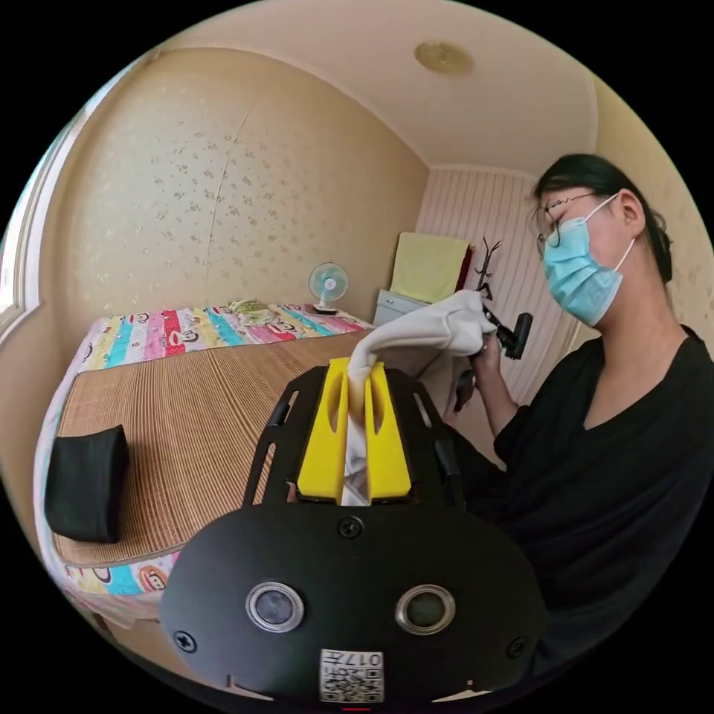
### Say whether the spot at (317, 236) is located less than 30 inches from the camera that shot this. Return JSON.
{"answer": false}

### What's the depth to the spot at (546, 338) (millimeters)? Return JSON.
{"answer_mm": 1965}

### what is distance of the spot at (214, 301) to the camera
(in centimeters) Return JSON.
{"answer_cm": 139.8}

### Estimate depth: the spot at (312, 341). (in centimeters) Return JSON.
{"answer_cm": 121.0}

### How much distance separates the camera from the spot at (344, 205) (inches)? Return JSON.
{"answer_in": 71.1}

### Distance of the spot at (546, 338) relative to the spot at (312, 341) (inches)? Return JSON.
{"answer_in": 105.7}

